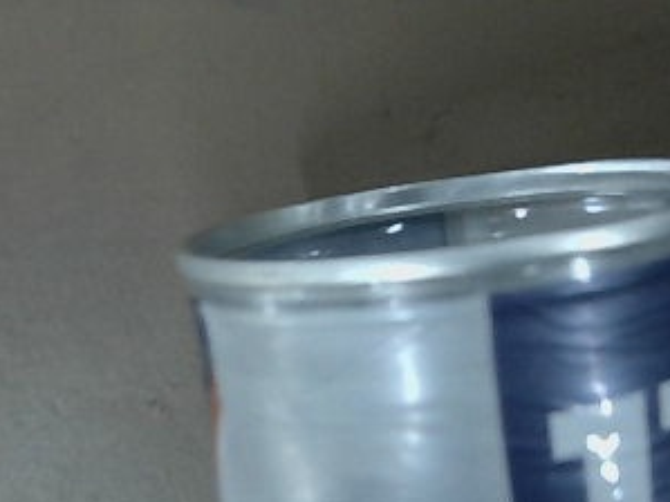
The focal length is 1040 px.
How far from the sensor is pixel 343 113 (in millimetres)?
174

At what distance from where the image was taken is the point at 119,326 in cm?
18.0

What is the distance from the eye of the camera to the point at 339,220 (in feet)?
0.57

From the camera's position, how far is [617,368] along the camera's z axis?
119 mm

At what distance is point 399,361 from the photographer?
11.7cm

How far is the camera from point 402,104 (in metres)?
0.17

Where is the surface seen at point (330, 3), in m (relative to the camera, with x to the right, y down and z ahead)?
(-0.001, -0.040, 0.171)

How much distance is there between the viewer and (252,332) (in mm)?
124

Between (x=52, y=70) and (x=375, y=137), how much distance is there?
2.12 inches

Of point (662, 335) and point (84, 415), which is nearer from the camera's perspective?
point (662, 335)

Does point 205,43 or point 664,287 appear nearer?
point 664,287

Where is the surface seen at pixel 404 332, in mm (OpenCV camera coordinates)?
(8, 9, 116)

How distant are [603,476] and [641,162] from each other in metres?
0.07

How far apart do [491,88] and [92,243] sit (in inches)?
2.83

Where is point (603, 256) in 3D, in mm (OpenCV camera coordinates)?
(31, 1, 118)

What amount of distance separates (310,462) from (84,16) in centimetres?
8.9

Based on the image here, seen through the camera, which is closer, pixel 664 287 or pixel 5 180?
pixel 664 287

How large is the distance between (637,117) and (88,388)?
0.10 m

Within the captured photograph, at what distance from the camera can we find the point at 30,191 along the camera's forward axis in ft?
0.58

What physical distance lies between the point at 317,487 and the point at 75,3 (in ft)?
0.30

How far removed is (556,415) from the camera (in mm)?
117
